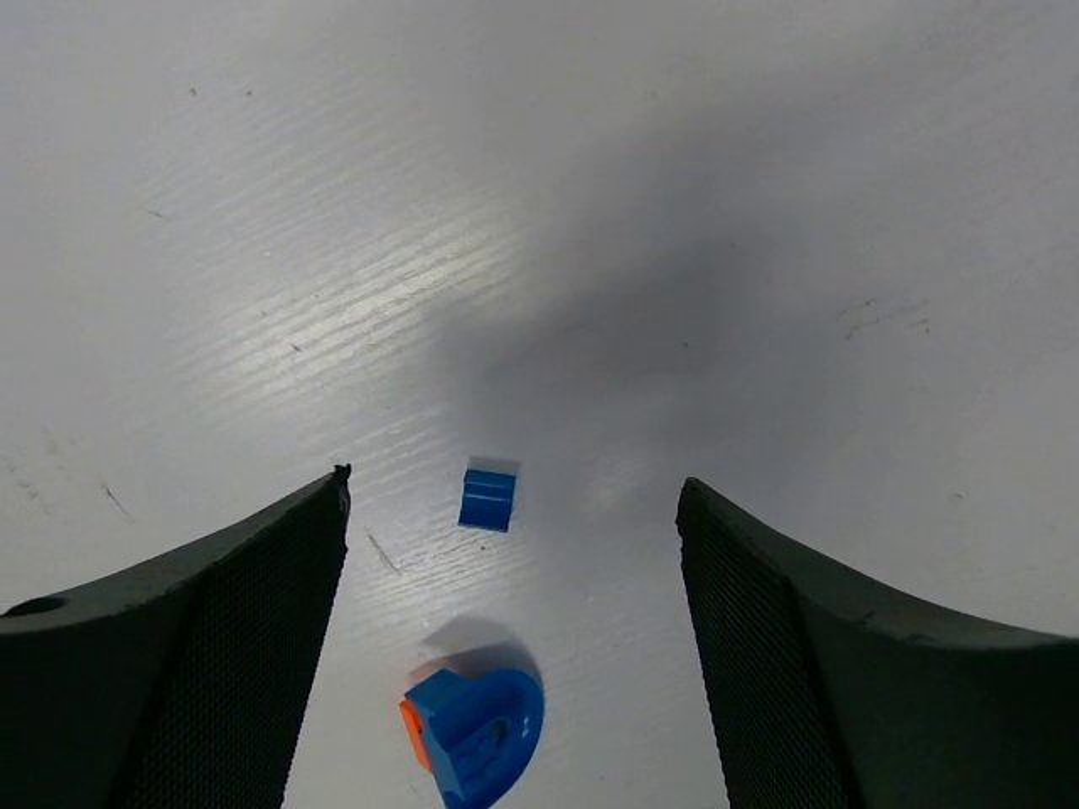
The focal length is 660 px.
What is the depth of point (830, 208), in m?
0.189
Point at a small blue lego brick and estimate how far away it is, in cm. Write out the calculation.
Pixel: (489, 489)
Endpoints: (483, 527), (491, 472)
Apparent span = sqrt((491 - 483)^2 + (527 - 472)^2) = 56 px
Real span: about 1.7 cm
Depth = focal length * real span / apparent span = 660 * 1.7 / 56 = 20.0 cm
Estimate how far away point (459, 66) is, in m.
0.181
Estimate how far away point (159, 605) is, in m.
0.077
